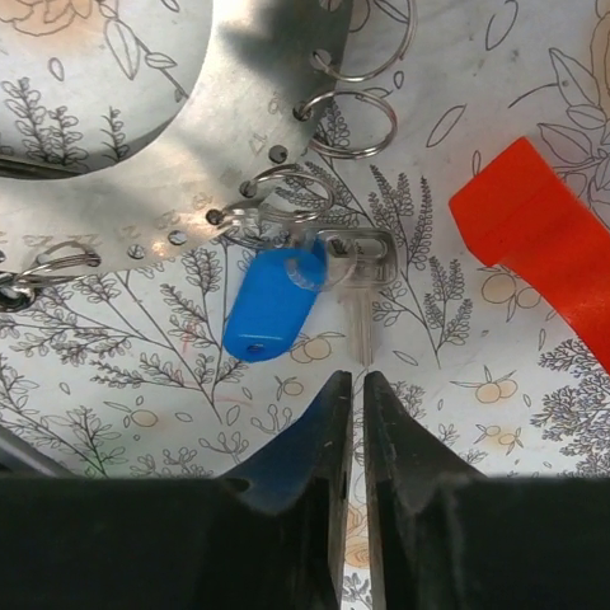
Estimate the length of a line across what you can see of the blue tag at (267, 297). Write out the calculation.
Real span ≈ 2.0 cm
Opposite edges: (241, 285), (307, 316)
Span in pixels = √((307 − 241)² + (316 − 285)²) = 73 px
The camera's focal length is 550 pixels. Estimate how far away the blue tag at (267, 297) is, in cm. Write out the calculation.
Distance = focal length × real span / span in pixels = 550 × 2.0 / 73 = 15.1 cm
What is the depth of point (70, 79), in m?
0.121
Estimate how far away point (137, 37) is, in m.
0.117
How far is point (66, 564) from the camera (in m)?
0.031
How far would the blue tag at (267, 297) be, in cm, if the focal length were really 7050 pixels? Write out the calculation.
Distance = focal length × real span / span in pixels = 7050 × 2.0 / 73 = 193.2 cm
